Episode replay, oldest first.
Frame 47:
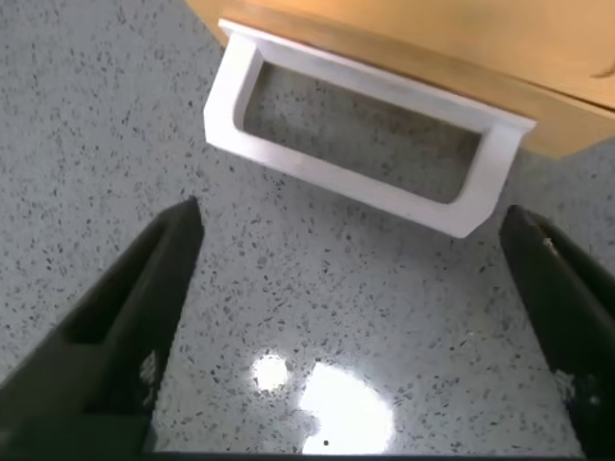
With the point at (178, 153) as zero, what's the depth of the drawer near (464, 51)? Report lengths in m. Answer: -0.101
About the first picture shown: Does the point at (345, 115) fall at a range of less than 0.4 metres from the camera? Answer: Yes
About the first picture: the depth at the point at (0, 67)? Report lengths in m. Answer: 0.277
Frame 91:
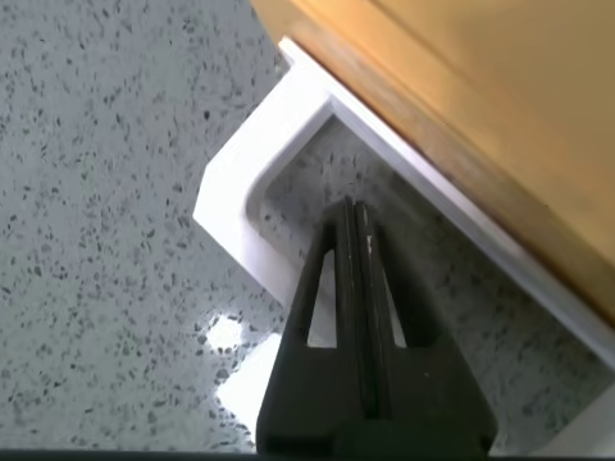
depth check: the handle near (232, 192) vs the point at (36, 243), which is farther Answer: point at (36, 243)
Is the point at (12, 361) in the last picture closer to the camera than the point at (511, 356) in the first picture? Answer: Yes
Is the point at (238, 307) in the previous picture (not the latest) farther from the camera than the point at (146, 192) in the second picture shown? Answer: Yes
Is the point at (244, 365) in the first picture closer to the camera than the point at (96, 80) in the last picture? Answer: No
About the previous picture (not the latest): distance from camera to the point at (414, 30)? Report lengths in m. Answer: 0.158
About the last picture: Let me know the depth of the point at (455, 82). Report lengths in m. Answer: 0.079
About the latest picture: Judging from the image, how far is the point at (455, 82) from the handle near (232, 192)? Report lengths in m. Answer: 0.069
